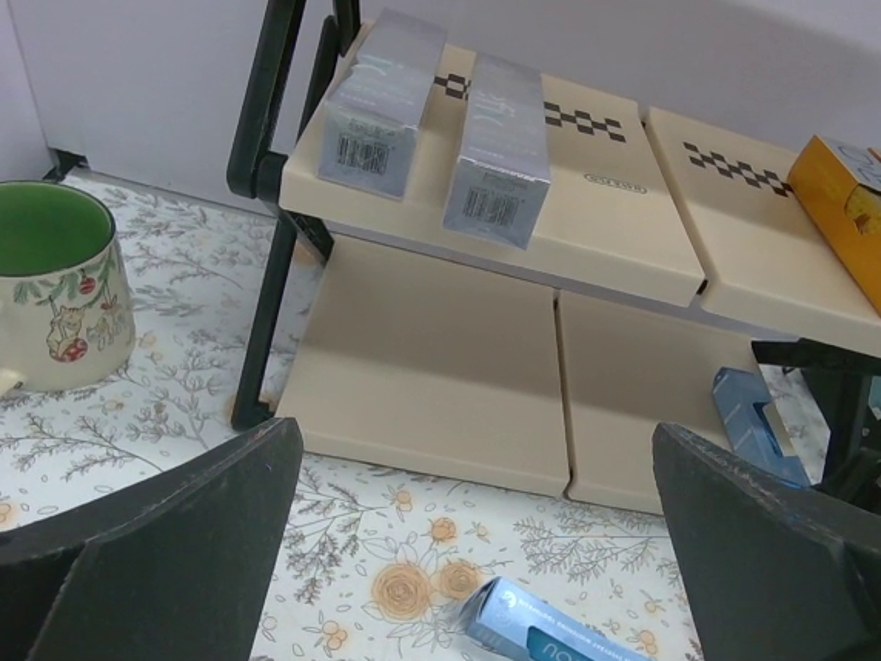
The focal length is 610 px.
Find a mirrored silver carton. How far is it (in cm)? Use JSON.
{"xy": [375, 110], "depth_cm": 27.3}
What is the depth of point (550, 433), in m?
0.500
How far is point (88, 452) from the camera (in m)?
0.409
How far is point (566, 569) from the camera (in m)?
0.448
